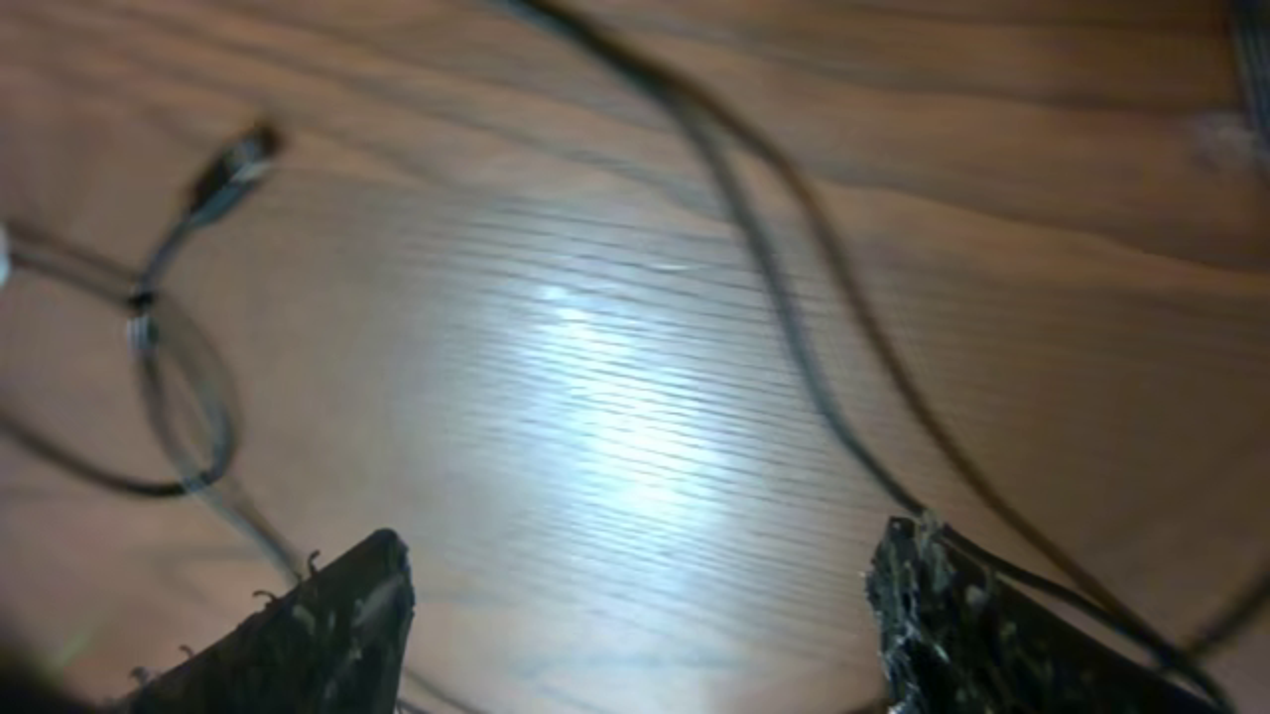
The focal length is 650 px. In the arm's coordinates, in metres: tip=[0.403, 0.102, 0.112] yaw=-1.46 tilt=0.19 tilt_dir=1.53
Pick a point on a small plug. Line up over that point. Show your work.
Small plug: at (235, 171)
Where the gripper would land: (702, 316)
Offset right in the picture ≈ -0.161 m
Offset up in the picture ≈ 0.041 m
Picture right, in the arm's axes = (cos(yaw), sin(yaw)) = (cos(-1.46), sin(-1.46)) = (0.111, -0.994)
Picture up, in the arm's axes = (-sin(yaw), cos(yaw)) = (0.994, 0.111)
Move = offset right × picture right + offset up × picture up = -0.161 × (0.111, -0.994) + 0.041 × (0.994, 0.111) = (0.023, 0.165) m
Goal = tip + move = (0.403, 0.102) + (0.023, 0.165) = (0.426, 0.267) m
Distance to move = √(0.023² + 0.165²) = 0.167 m
Already lined up (within 0.02 m)? 0.167 ≥ 0.02, so no
